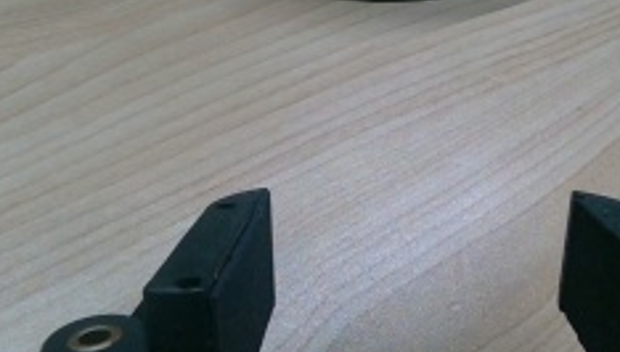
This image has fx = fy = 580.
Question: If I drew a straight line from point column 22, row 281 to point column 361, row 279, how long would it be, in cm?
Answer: 7.4 cm.

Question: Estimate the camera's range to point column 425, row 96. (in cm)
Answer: 17.4 cm.

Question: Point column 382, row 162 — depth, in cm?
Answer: 15.6 cm.

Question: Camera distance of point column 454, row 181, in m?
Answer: 0.153 m.

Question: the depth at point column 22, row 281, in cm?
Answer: 13.0 cm.

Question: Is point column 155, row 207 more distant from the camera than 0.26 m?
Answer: No.

